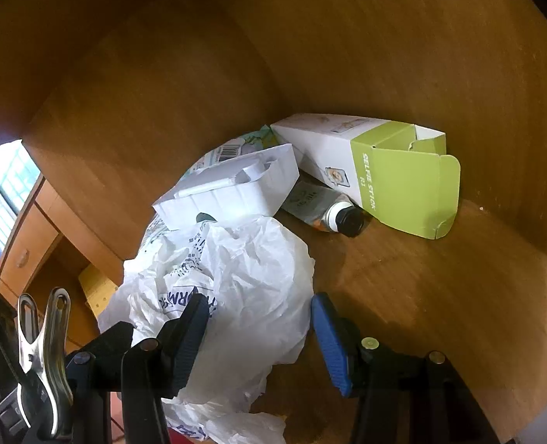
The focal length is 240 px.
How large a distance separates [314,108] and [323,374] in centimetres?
26.8

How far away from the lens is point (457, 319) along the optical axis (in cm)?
8.2

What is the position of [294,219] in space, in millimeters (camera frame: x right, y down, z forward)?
(17, -2, 200)

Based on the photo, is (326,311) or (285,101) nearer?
(326,311)

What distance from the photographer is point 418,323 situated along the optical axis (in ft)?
0.30

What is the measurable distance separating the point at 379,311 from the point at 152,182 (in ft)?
1.06

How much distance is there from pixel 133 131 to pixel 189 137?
0.272ft

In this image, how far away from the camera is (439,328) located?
85 mm

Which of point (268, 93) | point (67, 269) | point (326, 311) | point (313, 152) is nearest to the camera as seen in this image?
point (326, 311)

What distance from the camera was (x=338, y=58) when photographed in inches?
6.35

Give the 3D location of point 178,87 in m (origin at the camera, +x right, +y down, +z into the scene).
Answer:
(-0.121, -0.178, 0.258)

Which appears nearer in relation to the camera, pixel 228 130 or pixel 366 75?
pixel 366 75

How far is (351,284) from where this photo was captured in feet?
0.42

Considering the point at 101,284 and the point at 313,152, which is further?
the point at 101,284

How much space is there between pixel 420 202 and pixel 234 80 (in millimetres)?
273

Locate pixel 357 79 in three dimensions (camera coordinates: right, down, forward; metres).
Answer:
(0.069, -0.117, 0.160)

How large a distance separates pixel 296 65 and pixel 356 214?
18.9 cm

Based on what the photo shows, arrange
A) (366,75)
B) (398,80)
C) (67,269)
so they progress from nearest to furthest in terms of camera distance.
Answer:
(398,80) → (366,75) → (67,269)

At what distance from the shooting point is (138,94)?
0.812ft

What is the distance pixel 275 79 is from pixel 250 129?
8.1cm

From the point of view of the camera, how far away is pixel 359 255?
5.55 inches

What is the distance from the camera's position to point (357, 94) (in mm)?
175

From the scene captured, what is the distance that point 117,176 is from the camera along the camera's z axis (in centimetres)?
29.1
